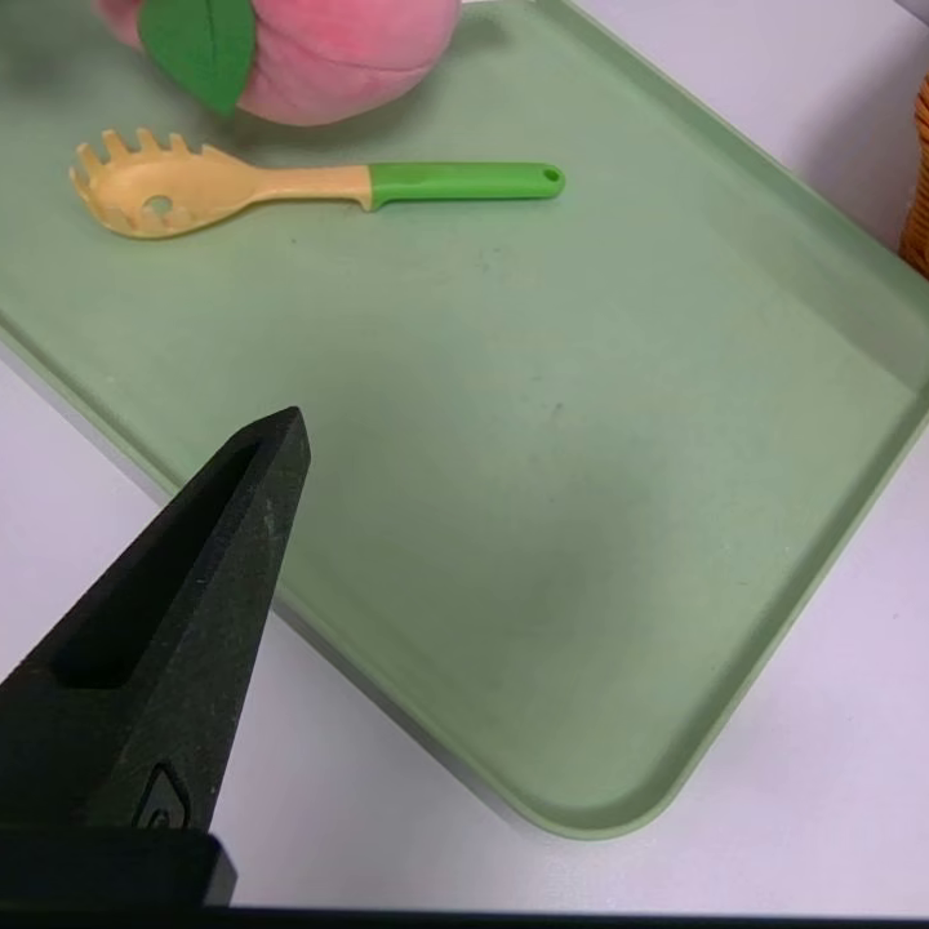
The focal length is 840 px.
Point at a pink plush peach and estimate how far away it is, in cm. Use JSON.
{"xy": [346, 49], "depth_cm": 26.4}
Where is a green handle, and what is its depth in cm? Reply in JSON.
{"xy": [416, 178], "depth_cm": 31.2}
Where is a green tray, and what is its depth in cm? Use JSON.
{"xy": [616, 376], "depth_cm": 31.3}
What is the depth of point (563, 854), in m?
0.249
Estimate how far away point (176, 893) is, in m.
0.055
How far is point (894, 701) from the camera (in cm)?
28.8
